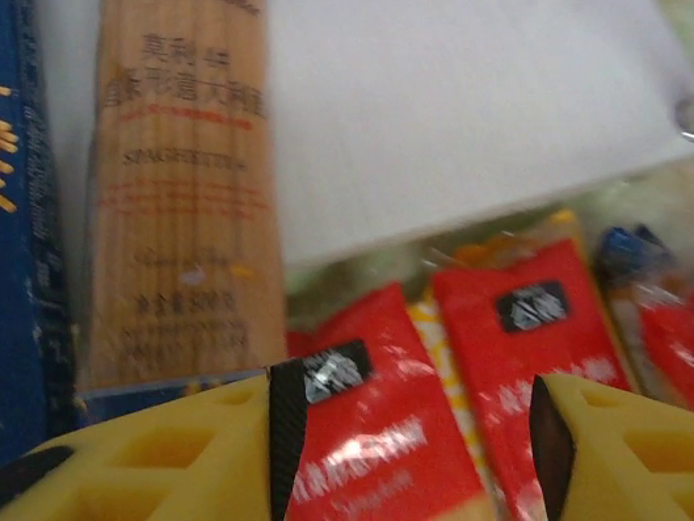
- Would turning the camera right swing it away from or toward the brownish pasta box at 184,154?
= away from
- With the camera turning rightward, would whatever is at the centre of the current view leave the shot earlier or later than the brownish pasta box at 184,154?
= later
